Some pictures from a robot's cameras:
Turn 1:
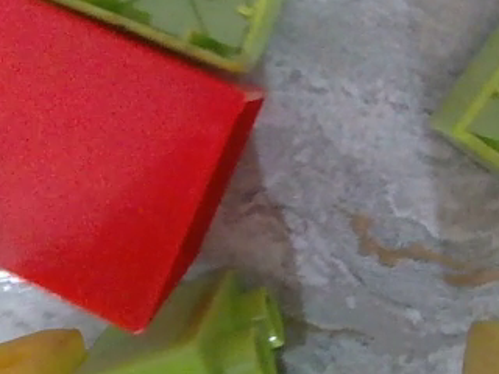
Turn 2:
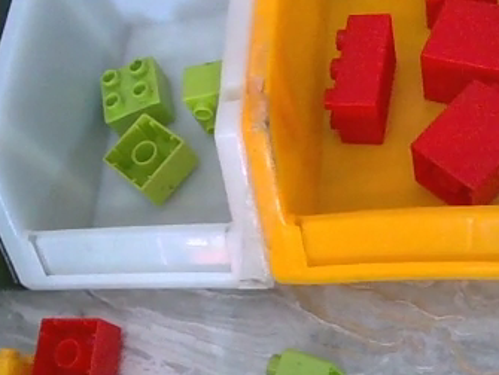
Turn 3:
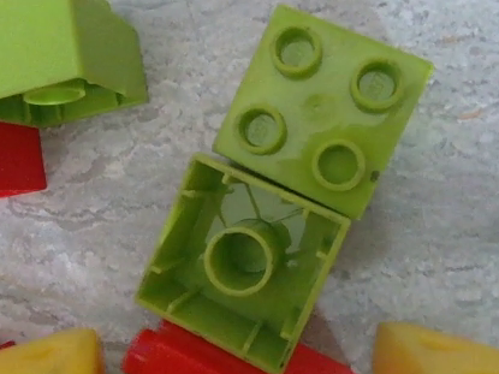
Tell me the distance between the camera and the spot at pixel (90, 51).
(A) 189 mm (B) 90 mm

B

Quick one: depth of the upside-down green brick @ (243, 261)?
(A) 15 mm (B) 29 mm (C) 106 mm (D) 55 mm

C

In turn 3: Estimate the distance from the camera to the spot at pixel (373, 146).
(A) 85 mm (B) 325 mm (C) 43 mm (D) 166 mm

A

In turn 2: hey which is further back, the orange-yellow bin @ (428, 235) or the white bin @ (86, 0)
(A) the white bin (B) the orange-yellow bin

A

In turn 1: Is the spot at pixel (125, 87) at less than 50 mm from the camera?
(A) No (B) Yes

A

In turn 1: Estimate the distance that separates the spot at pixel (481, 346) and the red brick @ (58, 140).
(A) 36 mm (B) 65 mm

B

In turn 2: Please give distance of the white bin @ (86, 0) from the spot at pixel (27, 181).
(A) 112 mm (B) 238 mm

A

